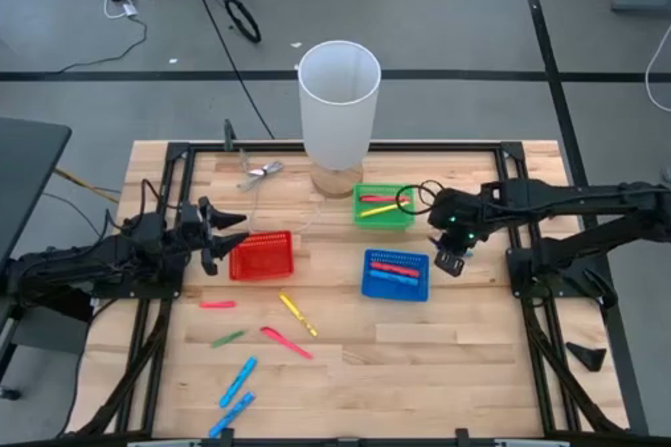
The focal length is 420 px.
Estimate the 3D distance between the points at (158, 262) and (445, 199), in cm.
62.4
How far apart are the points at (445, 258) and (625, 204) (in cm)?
30.5
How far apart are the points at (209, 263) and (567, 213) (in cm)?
65.1
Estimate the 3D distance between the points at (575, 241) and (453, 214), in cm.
30.5
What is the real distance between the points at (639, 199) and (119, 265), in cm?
94.2
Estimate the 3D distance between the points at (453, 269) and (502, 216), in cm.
15.1
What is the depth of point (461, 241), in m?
0.837
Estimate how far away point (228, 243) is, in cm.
88.2
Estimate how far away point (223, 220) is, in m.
0.921
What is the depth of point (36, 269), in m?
0.839
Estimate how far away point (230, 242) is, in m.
0.881
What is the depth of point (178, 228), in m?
0.877
